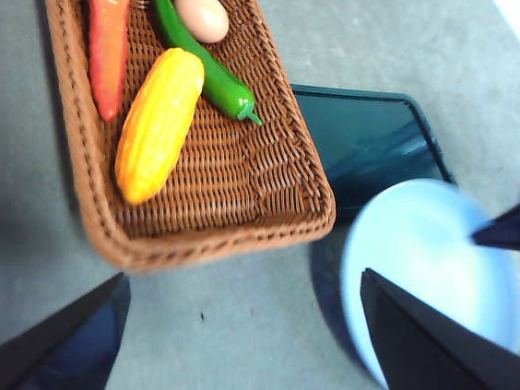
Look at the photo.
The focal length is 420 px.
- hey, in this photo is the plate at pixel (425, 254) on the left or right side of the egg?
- Right
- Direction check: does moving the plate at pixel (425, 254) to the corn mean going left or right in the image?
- Left
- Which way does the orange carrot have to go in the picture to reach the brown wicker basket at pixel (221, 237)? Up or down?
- Down
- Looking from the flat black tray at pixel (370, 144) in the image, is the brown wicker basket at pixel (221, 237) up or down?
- Down
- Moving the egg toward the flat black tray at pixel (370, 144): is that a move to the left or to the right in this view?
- Right
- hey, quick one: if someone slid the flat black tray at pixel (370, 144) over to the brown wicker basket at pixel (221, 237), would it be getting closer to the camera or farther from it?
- Closer
